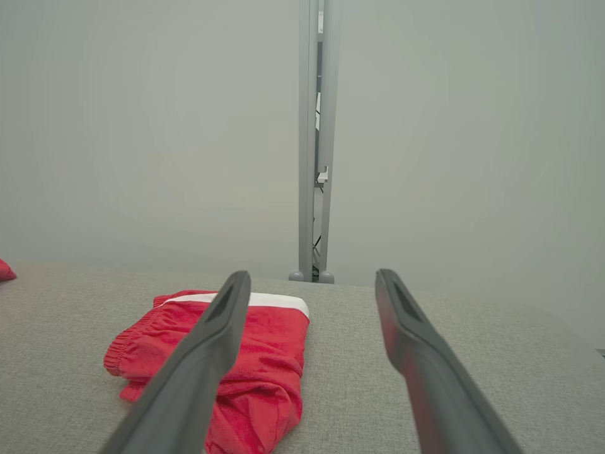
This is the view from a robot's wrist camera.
Measured in 3D, the distance from the surface at (54, 324) to the surface at (84, 299) is 2.3 inches.
The surface at (224, 303) sits 3.5 inches from the camera.
The image puts the surface at (54, 324) at a depth of 13.0 inches.
Along the camera's viewing axis, the surface at (230, 259) is 29.7 inches out.
Of the surface at (84, 299) and the surface at (65, 156), the more remote from the camera is the surface at (65, 156).
The segment joining the surface at (65, 156) and the surface at (230, 259) has a length of 17.4 inches.
Along the camera's viewing axis, the surface at (404, 185) is 26.2 inches out.
